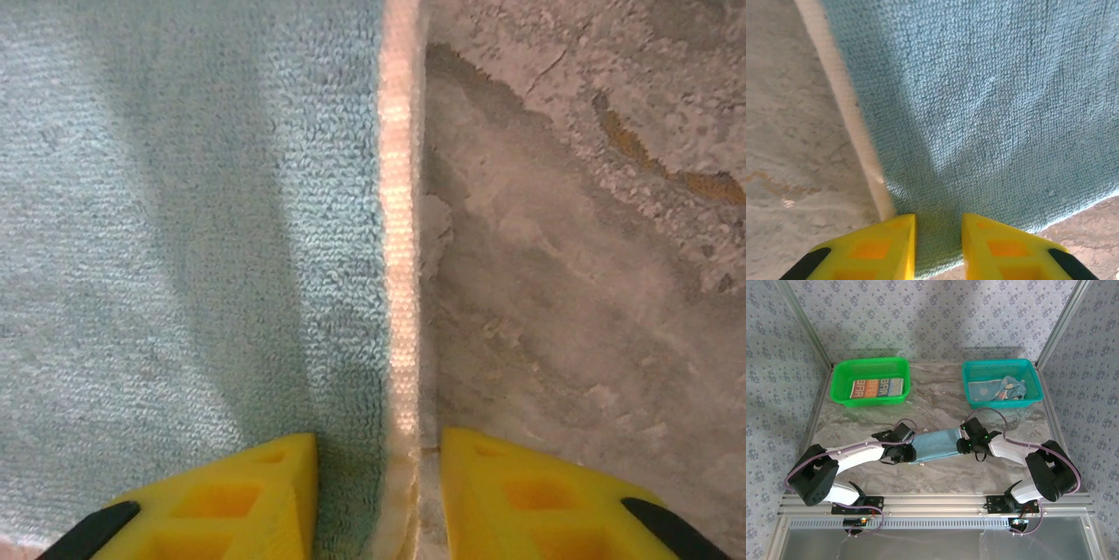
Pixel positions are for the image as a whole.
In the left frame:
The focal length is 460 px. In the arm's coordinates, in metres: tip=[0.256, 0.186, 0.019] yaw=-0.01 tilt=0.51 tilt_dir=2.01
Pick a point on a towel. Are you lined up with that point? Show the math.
Towel: at (175, 234)
Going straight down, the gripper lands at: (379, 452)
Gap right in the image ≈ -0.041 m
Gap up in the image ≈ 0.046 m
Image right, in the arm's axes = (cos(yaw), sin(yaw)) = (cos(-0.01), sin(-0.01)) = (1.000, -0.010)
Image up, in the arm's axes = (-sin(yaw), cos(yaw)) = (0.010, 1.000)
Move = gap right × image right + gap up × image up = -0.041 × (1.000, -0.010) + 0.046 × (0.010, 1.000) = (-0.041, 0.046) m
Goal = tip + move = (0.256, 0.186) + (-0.041, 0.046) = (0.215, 0.232) m
Distance to move = √((-0.041)² + 0.046²) = 0.062 m
Lined up (within 0.02 m)? 0.062 ≥ 0.02, so no
